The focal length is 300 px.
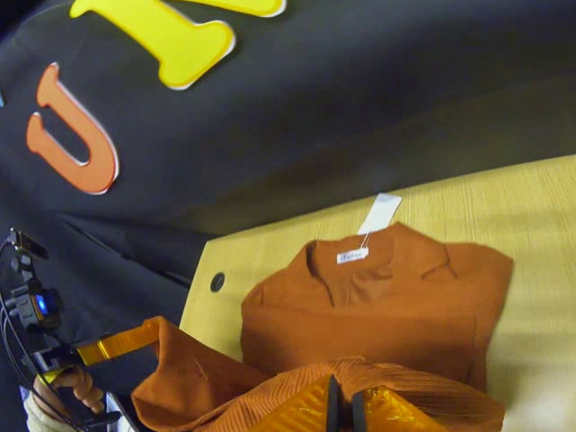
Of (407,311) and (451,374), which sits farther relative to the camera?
(407,311)

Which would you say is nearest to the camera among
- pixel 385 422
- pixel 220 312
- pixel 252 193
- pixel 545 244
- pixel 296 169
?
pixel 385 422

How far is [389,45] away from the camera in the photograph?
0.203 m

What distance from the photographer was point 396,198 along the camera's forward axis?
45.0cm

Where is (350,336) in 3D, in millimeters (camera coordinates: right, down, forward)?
(76, 173, 331)

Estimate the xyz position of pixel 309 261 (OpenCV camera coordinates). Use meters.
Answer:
(0.035, 0.085, 0.468)

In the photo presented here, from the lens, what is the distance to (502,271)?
248 millimetres

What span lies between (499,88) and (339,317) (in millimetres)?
378

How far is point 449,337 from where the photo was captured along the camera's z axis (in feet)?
0.809

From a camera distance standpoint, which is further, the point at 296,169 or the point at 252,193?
the point at 252,193

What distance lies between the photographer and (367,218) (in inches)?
18.28

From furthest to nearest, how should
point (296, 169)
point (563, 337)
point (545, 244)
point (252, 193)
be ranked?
point (252, 193)
point (296, 169)
point (545, 244)
point (563, 337)

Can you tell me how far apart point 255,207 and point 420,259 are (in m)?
0.325

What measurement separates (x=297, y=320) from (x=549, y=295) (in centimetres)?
34.5

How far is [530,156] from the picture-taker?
0.307 meters

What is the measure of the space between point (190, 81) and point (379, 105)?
0.673 ft

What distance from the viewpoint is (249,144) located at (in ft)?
1.178

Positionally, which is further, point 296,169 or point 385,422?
point 296,169

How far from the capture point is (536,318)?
20.6cm

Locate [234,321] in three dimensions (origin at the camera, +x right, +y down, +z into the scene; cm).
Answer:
(-11.6, 23.3, 54.0)

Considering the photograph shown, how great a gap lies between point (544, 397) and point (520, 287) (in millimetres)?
151

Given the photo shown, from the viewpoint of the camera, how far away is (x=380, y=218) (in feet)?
1.460

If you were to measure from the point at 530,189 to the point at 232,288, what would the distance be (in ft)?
1.968
